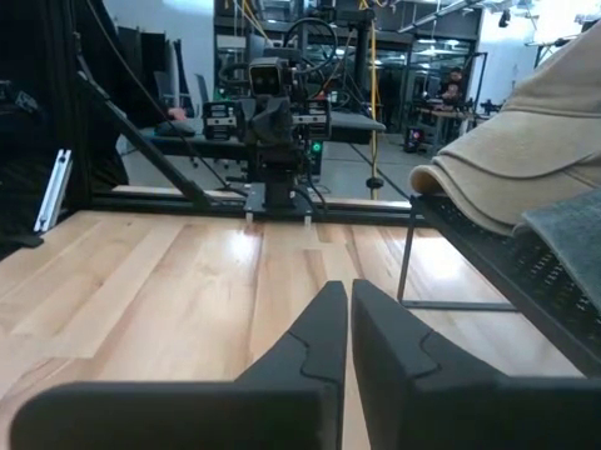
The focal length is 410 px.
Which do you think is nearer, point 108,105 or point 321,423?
point 321,423

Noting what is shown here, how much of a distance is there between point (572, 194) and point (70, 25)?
730 millimetres

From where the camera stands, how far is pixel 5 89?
80.6cm

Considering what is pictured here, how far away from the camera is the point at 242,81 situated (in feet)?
1.96

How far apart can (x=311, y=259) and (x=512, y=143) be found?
33.6 centimetres

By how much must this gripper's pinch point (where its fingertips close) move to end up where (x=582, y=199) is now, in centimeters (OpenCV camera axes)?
(15.7, -3.5, 13.0)

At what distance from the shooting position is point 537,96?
1.141 feet

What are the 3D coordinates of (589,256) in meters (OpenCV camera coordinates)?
(0.151, 0.017, 0.207)

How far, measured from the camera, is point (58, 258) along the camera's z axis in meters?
0.56

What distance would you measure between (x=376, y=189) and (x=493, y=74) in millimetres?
4859

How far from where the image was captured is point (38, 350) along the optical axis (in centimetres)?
37.3

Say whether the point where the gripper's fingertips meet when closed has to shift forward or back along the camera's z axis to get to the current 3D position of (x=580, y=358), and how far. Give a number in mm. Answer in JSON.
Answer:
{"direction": "forward", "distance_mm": 85}

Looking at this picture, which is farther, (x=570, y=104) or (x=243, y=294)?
(x=243, y=294)

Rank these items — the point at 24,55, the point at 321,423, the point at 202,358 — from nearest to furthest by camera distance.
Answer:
the point at 321,423, the point at 202,358, the point at 24,55

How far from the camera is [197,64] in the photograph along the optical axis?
587.3cm

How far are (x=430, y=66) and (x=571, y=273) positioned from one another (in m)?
6.00

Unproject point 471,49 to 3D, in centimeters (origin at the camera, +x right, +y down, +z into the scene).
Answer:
(227.2, -233.4, 533.1)

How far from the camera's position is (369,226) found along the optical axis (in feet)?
2.50

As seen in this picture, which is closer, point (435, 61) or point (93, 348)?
point (93, 348)

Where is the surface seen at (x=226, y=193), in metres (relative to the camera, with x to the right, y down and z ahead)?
(-0.150, -0.064, 0.828)

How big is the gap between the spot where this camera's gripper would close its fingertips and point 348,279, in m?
0.45

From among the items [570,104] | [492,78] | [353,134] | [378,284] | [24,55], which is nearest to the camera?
[570,104]

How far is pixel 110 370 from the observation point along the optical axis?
1.160 feet

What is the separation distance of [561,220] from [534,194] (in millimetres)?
99

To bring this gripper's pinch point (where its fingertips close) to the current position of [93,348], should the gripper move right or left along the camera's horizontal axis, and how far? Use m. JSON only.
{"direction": "left", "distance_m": 0.206}

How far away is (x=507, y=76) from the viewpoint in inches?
205.81

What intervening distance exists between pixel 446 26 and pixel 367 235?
5.74 m
